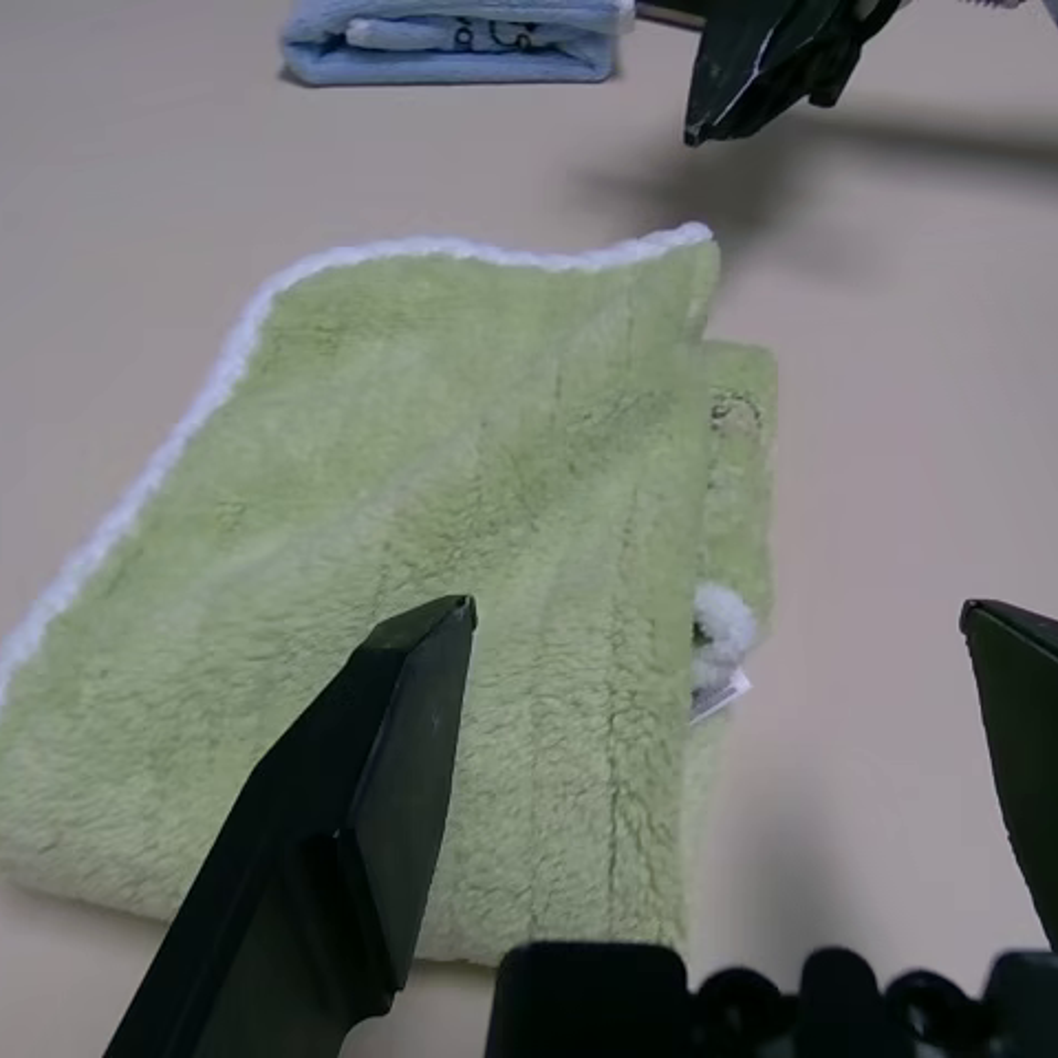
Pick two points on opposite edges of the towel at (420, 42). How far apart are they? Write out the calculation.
Physical size ≈ 16.9 cm
Opposite edges: (283, 42), (616, 42)
Size in the image = 616 - 283 = 333 px
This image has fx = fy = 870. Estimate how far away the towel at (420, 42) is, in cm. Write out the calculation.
Depth = focal length · physical size / size in the image = 870 · 16.9 / 333 = 44.2 cm
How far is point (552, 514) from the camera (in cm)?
20.3
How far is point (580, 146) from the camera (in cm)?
40.5
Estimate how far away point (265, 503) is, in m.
0.203
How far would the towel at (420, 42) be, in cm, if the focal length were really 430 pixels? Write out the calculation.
Depth = focal length · physical size / size in the image = 430 · 16.9 / 333 = 21.8 cm
